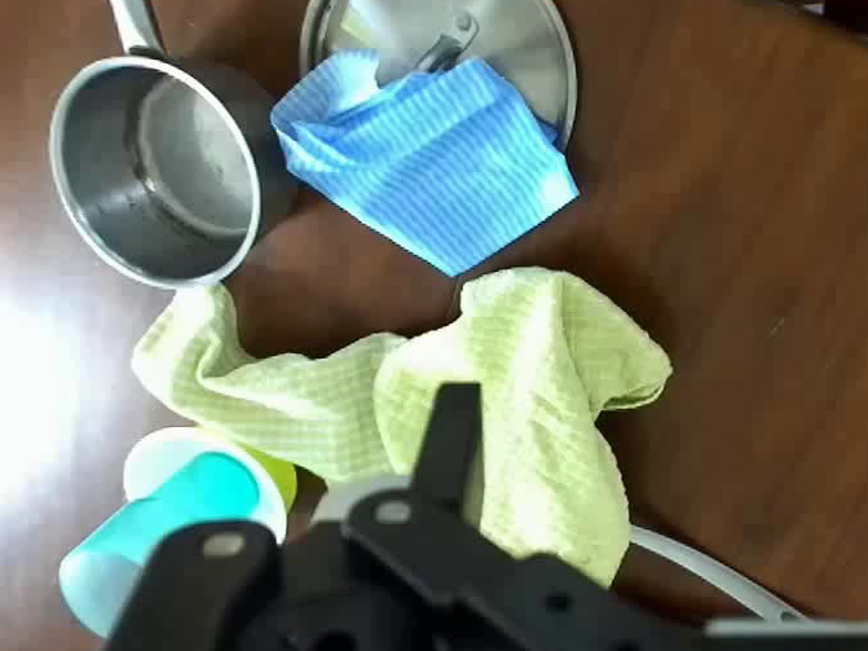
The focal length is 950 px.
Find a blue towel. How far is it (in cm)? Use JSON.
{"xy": [427, 153], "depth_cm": 58.5}
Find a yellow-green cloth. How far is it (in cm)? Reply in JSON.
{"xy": [564, 363], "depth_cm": 60.5}
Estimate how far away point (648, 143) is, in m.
0.610
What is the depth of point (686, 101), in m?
0.594
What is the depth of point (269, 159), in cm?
60.1
